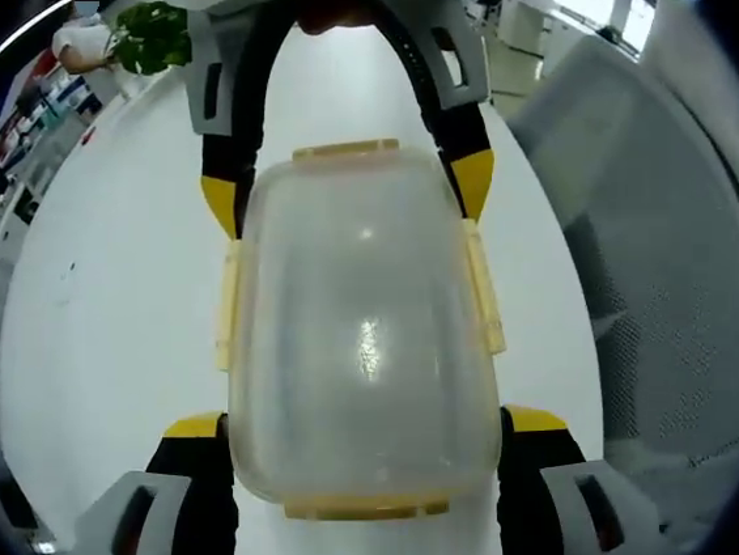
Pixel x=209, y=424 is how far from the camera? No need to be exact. ~8 cm
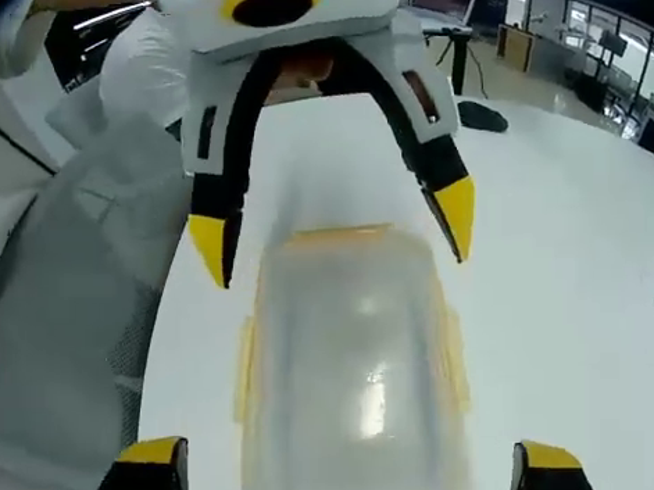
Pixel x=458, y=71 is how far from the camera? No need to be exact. ~68 cm
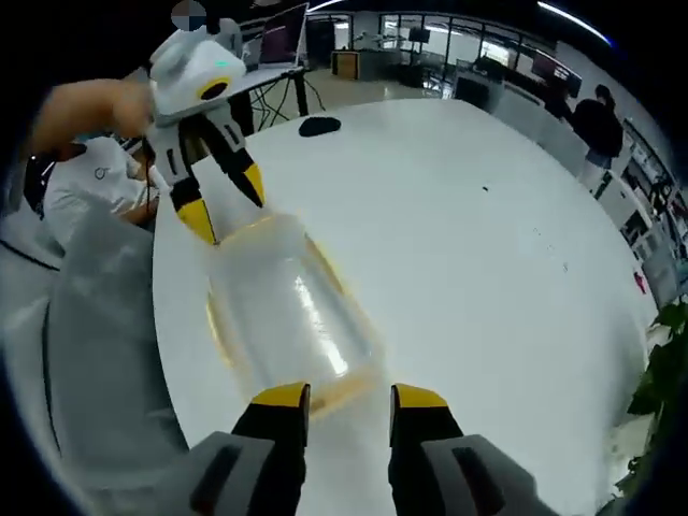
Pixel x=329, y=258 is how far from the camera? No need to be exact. ~28 cm
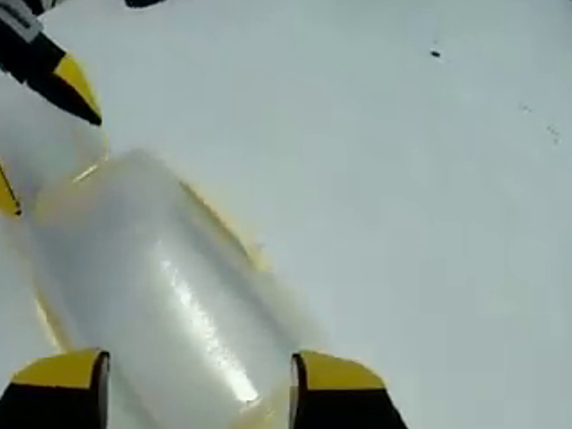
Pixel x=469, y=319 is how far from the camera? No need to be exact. ~25 cm
